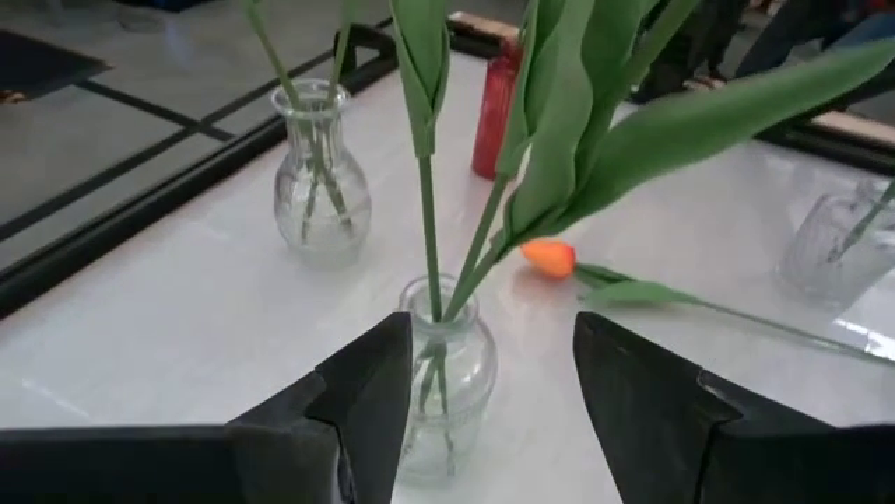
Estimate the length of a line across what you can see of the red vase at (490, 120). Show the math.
Actual size ≈ 13.2 cm
Endpoints: (479, 175), (508, 41)
Size in the image = sqrt((508 - 479)^2 + (175 - 41)^2) = 137 px
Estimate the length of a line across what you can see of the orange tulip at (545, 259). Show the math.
Actual size ≈ 3.9 cm
Endpoints: (526, 259), (575, 259)
Size in the image = 575 - 526 = 49 px
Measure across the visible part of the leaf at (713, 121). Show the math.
Actual size ≈ 1.5 cm
Endpoints: (700, 93), (726, 147)
Size in the image = sqrt((726 - 700)^2 + (147 - 93)^2) = 60 px
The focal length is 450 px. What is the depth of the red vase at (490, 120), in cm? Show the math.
Depth = focal length * actual size / size in the image = 450 * 13.2 / 137 = 43.4 cm
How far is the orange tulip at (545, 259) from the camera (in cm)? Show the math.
Depth = focal length * actual size / size in the image = 450 * 3.9 / 49 = 35.8 cm
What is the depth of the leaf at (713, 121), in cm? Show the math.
Depth = focal length * actual size / size in the image = 450 * 1.5 / 60 = 11.2 cm
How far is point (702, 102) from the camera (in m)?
0.11
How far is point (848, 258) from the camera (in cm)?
36.0
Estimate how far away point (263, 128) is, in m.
0.48
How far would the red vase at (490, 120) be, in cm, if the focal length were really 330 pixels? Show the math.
Depth = focal length * actual size / size in the image = 330 * 13.2 / 137 = 31.8 cm
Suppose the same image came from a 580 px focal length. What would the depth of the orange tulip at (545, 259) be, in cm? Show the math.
Depth = focal length * actual size / size in the image = 580 * 3.9 / 49 = 46.2 cm
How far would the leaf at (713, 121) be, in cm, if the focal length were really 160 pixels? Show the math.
Depth = focal length * actual size / size in the image = 160 * 1.5 / 60 = 4.0 cm
